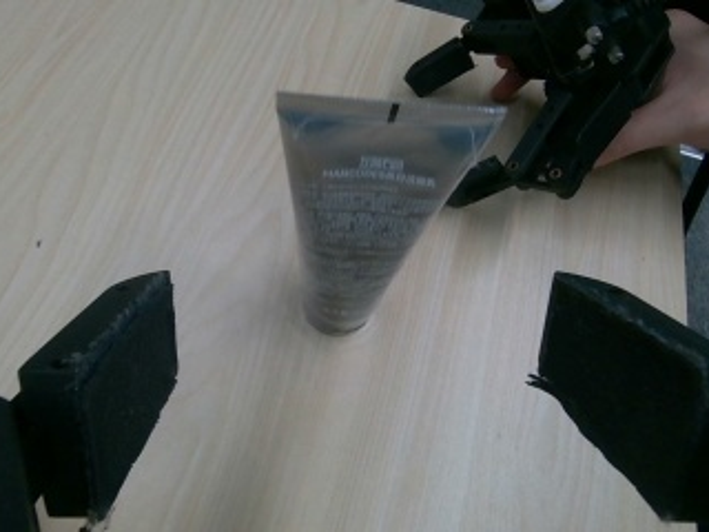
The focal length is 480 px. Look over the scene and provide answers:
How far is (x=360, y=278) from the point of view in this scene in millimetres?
191

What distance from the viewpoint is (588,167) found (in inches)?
9.83

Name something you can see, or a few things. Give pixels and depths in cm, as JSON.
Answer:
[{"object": "tube", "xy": [366, 211], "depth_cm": 15.9}]

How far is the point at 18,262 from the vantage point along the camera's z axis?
24.3 cm

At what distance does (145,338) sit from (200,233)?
19.7cm

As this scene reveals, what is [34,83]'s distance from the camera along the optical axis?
29.6 cm

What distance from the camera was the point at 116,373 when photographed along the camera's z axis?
0.068 meters

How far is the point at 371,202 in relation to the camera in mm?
156

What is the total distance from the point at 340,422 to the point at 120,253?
0.482 ft

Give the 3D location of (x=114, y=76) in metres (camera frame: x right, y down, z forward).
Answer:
(-0.160, -0.126, 0.307)

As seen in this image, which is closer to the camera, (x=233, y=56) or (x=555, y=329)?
(x=555, y=329)

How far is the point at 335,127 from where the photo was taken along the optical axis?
0.131 meters

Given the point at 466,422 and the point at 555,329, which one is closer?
the point at 555,329

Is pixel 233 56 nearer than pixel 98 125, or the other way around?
pixel 98 125

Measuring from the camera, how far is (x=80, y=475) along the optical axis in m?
0.061

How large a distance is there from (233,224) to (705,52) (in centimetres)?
26.4

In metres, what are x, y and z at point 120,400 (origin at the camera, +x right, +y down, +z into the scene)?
(-0.035, 0.020, 0.069)

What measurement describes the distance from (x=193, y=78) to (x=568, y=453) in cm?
31.1
